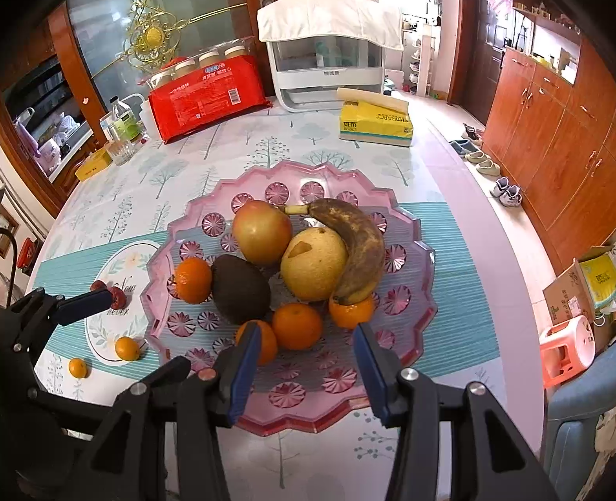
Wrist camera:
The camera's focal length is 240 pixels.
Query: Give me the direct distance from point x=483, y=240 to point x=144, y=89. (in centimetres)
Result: approximately 85.2 cm
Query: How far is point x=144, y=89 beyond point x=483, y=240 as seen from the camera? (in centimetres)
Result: approximately 17.7 cm
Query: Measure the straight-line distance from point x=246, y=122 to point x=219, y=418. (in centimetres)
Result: approximately 58.3 cm
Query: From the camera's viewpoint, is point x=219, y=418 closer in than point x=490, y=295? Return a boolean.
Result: true
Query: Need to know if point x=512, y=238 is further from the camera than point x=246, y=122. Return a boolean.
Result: true
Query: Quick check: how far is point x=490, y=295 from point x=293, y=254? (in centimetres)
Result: approximately 24.0 cm
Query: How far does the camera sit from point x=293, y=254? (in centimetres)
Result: approximately 22.4 cm
